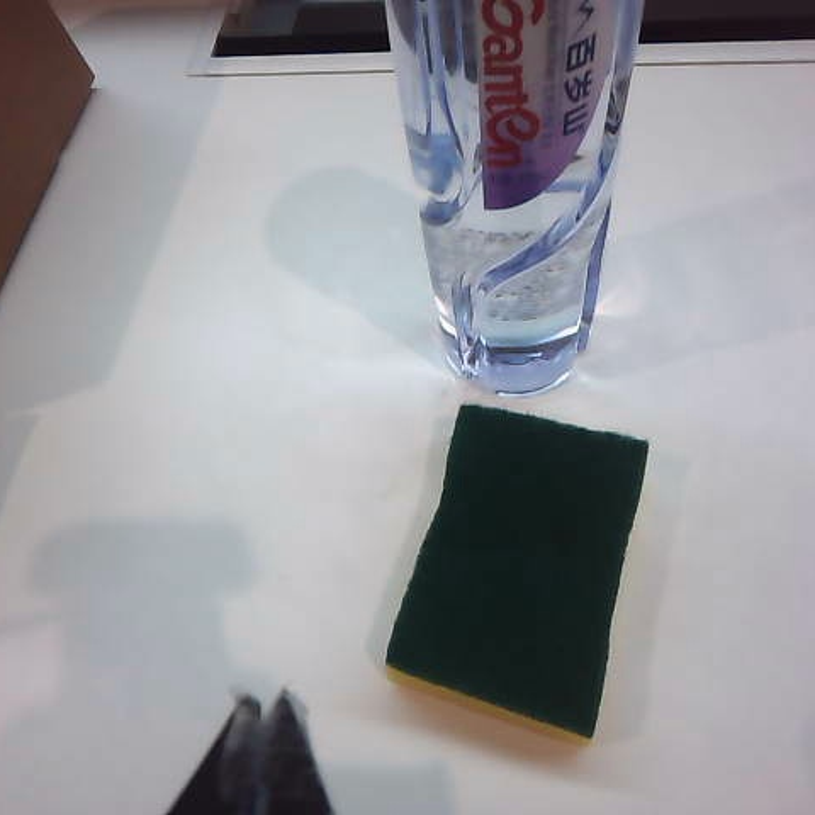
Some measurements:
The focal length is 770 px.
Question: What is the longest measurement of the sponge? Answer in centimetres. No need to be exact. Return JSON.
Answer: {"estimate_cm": 10}

